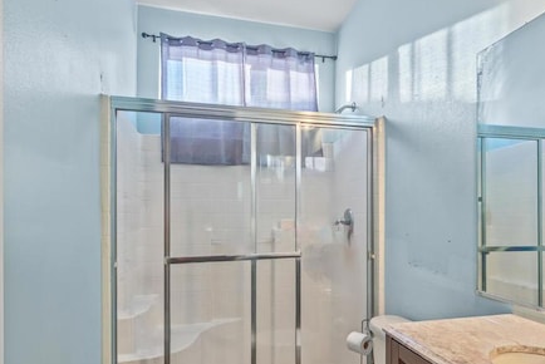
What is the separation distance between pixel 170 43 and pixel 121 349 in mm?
2091

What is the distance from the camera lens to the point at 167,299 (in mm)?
2240

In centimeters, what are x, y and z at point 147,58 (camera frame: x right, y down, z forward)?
(-89, -89, 313)

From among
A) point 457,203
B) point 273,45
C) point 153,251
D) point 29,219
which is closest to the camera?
point 29,219

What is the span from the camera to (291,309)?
94.6 inches

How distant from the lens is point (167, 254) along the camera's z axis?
88.7 inches

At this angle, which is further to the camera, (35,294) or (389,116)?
(389,116)

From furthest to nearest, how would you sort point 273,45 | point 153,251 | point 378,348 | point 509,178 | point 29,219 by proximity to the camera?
1. point 273,45
2. point 153,251
3. point 378,348
4. point 509,178
5. point 29,219

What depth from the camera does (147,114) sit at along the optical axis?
7.44ft

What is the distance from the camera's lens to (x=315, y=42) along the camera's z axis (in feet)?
10.8

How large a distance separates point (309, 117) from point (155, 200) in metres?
0.98

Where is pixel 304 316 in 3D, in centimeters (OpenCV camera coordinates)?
(20, 82, 241)

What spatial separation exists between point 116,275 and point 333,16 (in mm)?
2289

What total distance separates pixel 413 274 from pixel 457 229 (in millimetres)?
458

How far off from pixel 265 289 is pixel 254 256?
21 centimetres

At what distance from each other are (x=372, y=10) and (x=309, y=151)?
0.97 metres

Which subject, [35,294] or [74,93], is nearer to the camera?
[35,294]

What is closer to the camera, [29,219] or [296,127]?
[29,219]

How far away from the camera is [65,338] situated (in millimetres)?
1436

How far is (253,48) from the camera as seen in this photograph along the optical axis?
318cm

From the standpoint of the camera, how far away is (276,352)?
236cm

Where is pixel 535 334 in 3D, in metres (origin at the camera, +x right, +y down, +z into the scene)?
(0.71, 0.41, 1.00)

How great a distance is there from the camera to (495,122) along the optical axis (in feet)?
4.53
